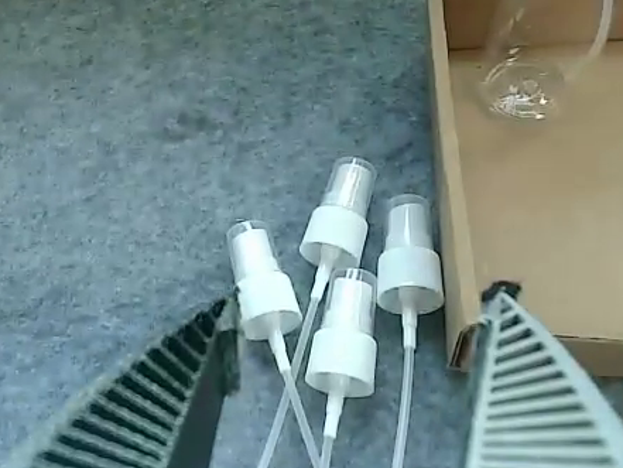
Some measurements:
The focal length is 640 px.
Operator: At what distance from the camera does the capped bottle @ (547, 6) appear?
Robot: 0.230 m
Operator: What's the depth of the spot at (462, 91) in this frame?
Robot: 0.281 m
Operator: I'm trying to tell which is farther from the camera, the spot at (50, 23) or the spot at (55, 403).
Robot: The spot at (50, 23)
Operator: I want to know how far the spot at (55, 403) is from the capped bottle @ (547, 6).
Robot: 0.226 m
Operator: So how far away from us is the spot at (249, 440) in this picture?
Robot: 0.219 m
